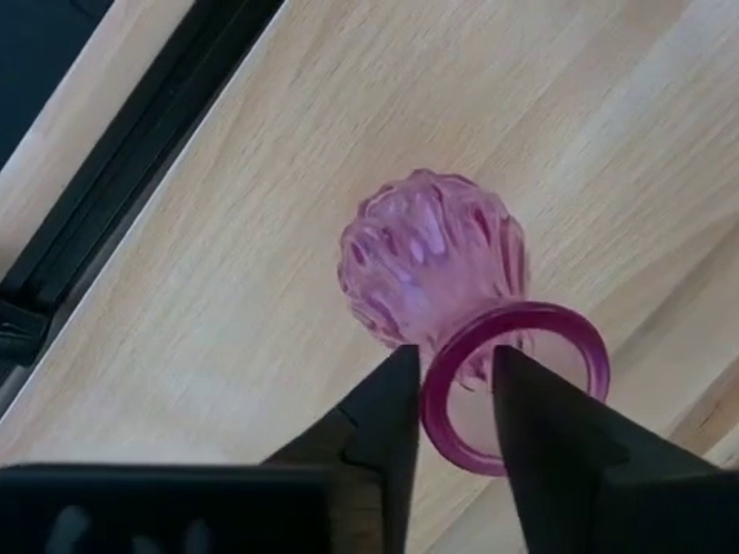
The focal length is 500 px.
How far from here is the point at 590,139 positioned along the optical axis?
0.187 metres

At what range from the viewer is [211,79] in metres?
0.185

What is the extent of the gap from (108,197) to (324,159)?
3.37 inches

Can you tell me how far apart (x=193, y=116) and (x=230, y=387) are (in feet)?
0.349

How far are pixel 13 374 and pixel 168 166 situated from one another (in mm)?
114

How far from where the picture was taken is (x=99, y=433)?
21.2 centimetres

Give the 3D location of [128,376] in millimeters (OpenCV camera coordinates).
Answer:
(-94, 39, 204)

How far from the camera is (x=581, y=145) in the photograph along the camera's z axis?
0.187m

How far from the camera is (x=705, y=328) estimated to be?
0.276 m

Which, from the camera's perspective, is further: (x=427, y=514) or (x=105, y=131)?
(x=427, y=514)

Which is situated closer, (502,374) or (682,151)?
(502,374)

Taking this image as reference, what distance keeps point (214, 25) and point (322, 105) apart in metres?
0.050

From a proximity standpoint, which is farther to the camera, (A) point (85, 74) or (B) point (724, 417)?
(B) point (724, 417)

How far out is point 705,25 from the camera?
175mm

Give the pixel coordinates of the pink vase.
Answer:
(434, 276)

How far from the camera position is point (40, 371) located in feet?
0.656

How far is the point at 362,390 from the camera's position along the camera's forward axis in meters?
0.082

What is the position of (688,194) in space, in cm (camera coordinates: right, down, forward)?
(13.5, -3.5, 19.8)
